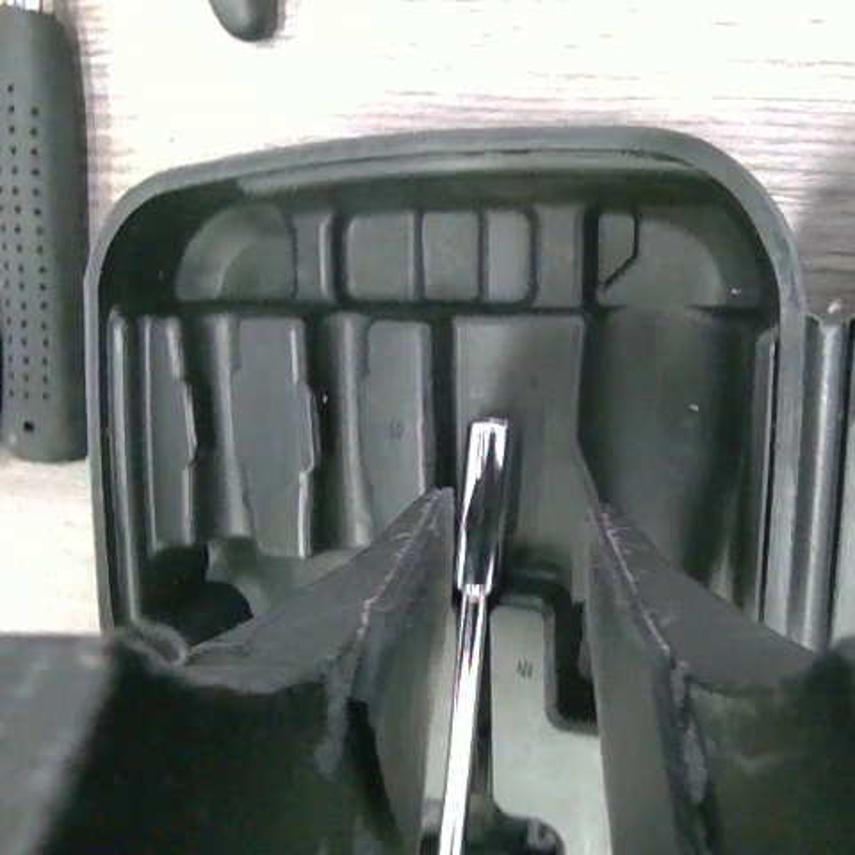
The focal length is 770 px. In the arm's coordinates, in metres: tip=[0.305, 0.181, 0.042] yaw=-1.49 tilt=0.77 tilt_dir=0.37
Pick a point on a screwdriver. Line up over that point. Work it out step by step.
Screwdriver: at (36, 79)
Going straight down, the gripper lands at: (527, 507)
Error right in the image ≈ -0.118 m
Error up in the image ≈ 0.091 m
Image right, in the arm's axes = (cos(yaw), sin(yaw)) = (cos(-1.49), sin(-1.49)) = (0.081, -0.997)
Image up, in the arm's axes = (-sin(yaw), cos(yaw)) = (0.997, 0.081)
Move = error right × image right + error up × image up = -0.118 × (0.081, -0.997) + 0.091 × (0.997, 0.081) = (0.081, 0.125) m
Target = tip + move = (0.305, 0.181) + (0.081, 0.125) = (0.386, 0.306) m
Distance to move = √(0.081² + 0.125²) = 0.149 m
Already lined up (within 0.02 m)? 0.149 ≥ 0.02, so no
